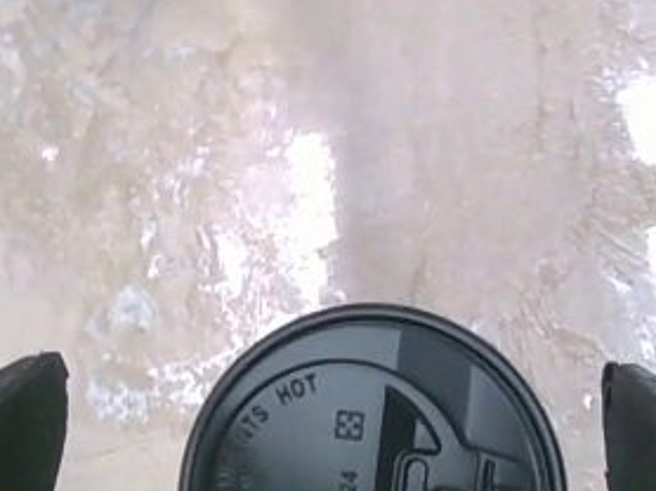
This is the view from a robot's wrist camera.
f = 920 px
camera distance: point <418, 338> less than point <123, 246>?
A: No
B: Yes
B
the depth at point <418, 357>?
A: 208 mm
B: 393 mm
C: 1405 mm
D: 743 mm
A
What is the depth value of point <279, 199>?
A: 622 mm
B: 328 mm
B
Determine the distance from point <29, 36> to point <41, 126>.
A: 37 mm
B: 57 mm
A
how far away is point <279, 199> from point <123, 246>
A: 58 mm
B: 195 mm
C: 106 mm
A
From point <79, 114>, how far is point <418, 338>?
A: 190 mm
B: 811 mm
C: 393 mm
A
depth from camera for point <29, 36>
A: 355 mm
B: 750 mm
A
